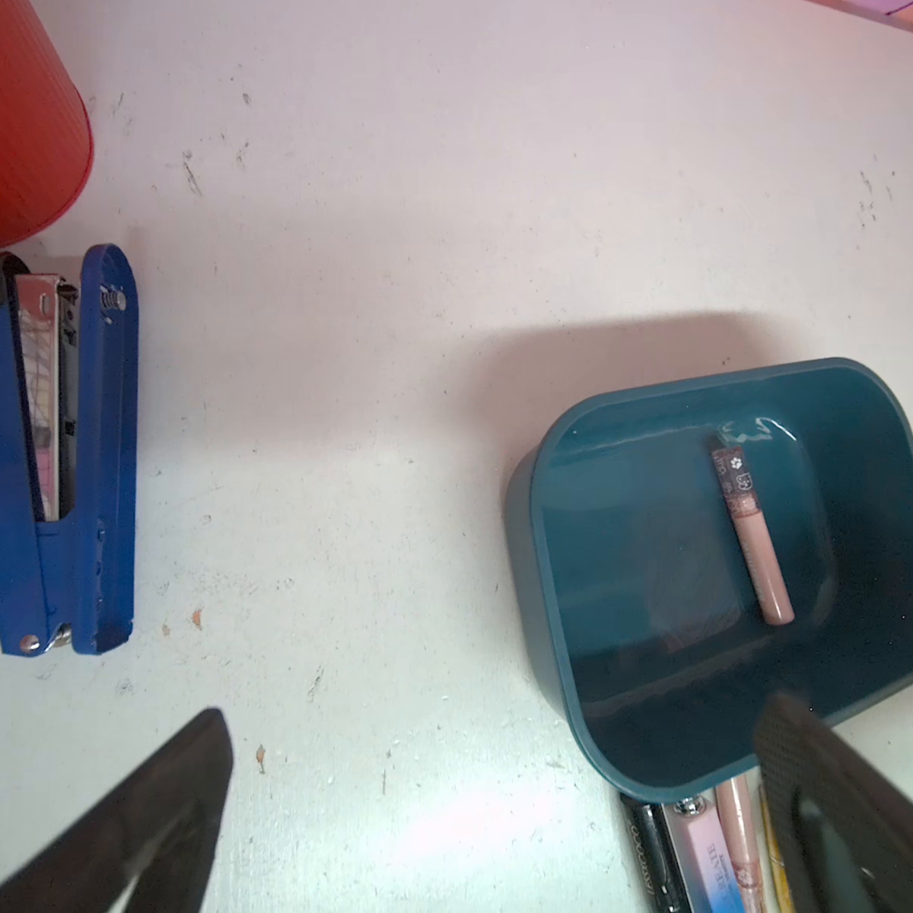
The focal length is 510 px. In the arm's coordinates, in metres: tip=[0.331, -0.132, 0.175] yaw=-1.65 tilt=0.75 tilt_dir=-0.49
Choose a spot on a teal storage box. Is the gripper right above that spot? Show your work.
Teal storage box: pixel (658, 657)
Spot straight below the gripper: (359, 632)
Offset right in the image ≈ 0.166 m
Offset up in the image ≈ -0.020 m
Image right, in the arm's axes = (cos(yaw), sin(yaw)) = (cos(-1.65), sin(-1.65)) = (-0.079, -0.997)
Image up, in the arm's axes = (-sin(yaw), cos(yaw)) = (0.997, -0.079)
Move = offset right * image right + offset up * image up = 0.166 * (-0.079, -0.997) + (-0.020) * (0.997, -0.079) = (-0.033, -0.164) m
Goal = tip + move = (0.331, -0.132) + (-0.033, -0.164) = (0.298, -0.296) m
Distance to move = sqrt((-0.033)^2 + (-0.164)^2) = 0.167 m
Lined up (within 0.02 m)? 0.167 >= 0.02, so no
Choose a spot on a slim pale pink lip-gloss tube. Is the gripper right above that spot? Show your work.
Slim pale pink lip-gloss tube: pixel (729, 461)
Spot straight below the gripper: (359, 632)
Offset right in the image ≈ 0.220 m
Offset up in the image ≈ 0.087 m
Image right, in the arm's axes = (cos(yaw), sin(yaw)) = (cos(-1.65), sin(-1.65)) = (-0.079, -0.997)
Image up, in the arm's axes = (-sin(yaw), cos(yaw)) = (0.997, -0.079)
Move = offset right * image right + offset up * image up = 0.220 * (-0.079, -0.997) + 0.087 * (0.997, -0.079) = (0.069, -0.226) m
Goal = tip + move = (0.331, -0.132) + (0.069, -0.226) = (0.400, -0.358) m
Distance to move = sqrt(0.069^2 + (-0.226)^2) = 0.236 m
Lined up (within 0.02 m)? 0.236 >= 0.02, so no
